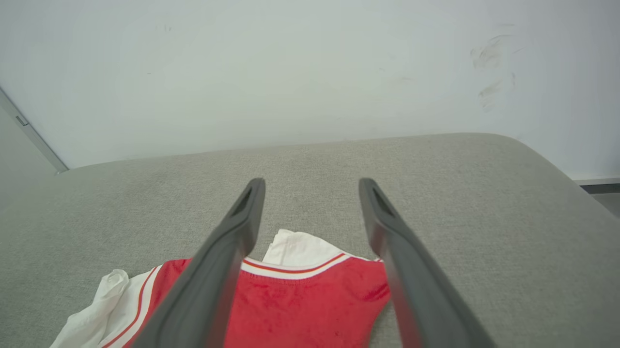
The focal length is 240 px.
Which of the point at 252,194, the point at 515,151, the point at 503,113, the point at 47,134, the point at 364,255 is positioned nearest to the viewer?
the point at 252,194

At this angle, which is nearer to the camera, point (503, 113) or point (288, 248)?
point (288, 248)

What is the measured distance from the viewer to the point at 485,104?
0.581 meters

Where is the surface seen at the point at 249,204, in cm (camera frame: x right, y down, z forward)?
(-2.2, 1.3, 9.0)

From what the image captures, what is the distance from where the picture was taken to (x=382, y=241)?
0.083m

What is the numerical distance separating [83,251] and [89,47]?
57.8 cm

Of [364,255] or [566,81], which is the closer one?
[364,255]

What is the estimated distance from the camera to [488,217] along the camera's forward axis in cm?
28.3

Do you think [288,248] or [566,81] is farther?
[566,81]

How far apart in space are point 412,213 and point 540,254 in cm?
13.4

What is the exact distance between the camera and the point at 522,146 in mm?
417

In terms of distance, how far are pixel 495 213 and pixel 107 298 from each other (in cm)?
46.7

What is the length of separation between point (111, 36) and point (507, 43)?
0.941 metres

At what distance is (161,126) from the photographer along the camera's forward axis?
713mm

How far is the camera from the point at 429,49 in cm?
52.5

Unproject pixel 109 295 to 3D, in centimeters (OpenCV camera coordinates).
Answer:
(-22.7, 14.2, 25.9)

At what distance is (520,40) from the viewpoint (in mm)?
494

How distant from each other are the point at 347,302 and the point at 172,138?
0.733 metres

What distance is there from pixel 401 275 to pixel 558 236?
1.050 feet

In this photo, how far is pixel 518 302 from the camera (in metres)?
0.207

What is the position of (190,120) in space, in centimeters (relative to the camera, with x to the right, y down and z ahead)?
(-34.5, -14.9, 69.0)

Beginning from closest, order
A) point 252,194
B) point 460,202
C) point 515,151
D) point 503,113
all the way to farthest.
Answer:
point 252,194
point 460,202
point 515,151
point 503,113

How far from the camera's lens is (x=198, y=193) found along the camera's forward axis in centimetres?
39.0
